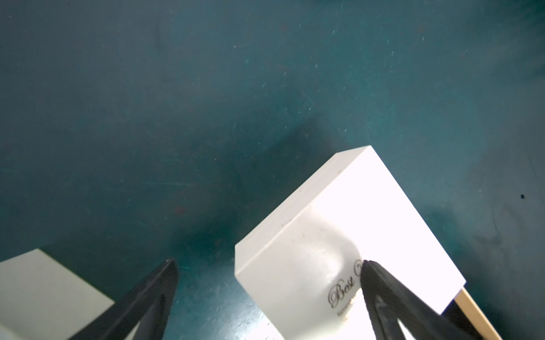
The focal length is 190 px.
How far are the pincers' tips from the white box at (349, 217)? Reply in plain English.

The straight-line distance between the gripper tips and the white box at (349, 217) is 0.047 m.

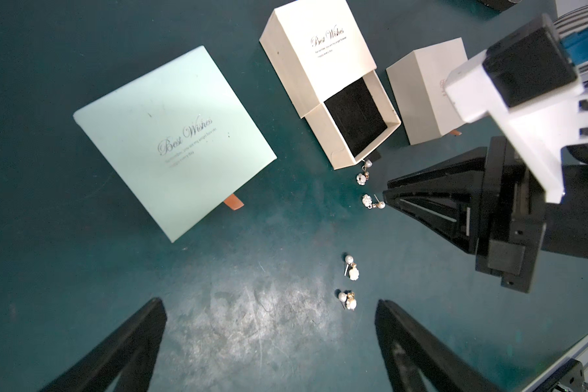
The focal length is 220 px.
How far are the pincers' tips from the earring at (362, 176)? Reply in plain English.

The straight-line distance between the gripper tips and the earring at (362, 176) is 0.181 m.

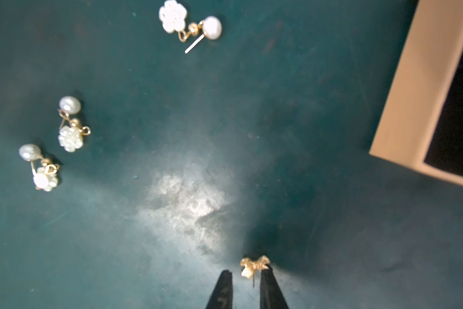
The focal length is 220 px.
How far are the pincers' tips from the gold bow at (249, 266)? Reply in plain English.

The straight-line distance between the gripper tips and the gold bow at (249, 266) is 0.017 m.

